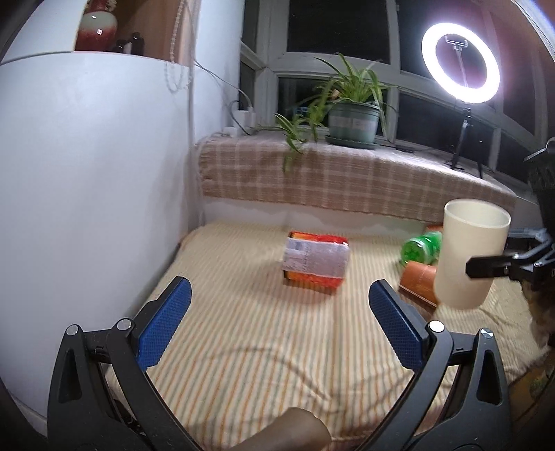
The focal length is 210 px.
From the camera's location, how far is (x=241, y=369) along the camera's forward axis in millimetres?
209

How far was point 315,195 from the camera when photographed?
0.49 meters

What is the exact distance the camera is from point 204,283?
343 millimetres

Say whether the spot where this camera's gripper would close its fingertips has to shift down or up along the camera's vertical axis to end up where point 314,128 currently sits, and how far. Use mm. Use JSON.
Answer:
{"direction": "up", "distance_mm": 212}

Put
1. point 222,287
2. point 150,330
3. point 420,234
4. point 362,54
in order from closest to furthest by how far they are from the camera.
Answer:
point 150,330 → point 222,287 → point 420,234 → point 362,54

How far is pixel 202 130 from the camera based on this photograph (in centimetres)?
51.6

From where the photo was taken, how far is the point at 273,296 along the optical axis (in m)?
0.33

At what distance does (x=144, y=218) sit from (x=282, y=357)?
35.5 centimetres

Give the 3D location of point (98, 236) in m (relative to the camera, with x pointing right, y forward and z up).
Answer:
(-0.289, 0.250, -0.026)

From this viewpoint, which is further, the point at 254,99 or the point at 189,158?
the point at 254,99

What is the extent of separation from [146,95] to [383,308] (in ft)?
1.49

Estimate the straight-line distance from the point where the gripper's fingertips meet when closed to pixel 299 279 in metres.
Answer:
0.22

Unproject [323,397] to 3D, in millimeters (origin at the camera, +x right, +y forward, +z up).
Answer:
(51, 177, -203)

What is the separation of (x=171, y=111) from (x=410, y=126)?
1277 millimetres

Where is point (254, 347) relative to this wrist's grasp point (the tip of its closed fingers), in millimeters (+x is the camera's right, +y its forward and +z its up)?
(-31, 111, -132)

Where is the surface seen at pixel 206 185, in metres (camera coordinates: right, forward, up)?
(-0.188, 0.528, 0.089)

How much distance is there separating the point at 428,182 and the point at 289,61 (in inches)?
40.33

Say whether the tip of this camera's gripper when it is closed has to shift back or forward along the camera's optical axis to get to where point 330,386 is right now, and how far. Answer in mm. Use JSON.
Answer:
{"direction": "forward", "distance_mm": 59}

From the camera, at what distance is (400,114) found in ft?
3.32

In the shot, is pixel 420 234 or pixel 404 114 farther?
pixel 404 114

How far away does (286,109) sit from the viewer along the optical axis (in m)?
1.15

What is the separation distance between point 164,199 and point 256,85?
95.9cm

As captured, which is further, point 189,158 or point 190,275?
point 189,158

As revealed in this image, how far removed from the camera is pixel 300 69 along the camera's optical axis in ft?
3.21

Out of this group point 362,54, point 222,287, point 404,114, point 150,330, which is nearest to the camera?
point 150,330

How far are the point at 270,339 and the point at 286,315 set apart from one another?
0.05 meters

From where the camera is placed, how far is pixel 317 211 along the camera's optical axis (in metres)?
0.51
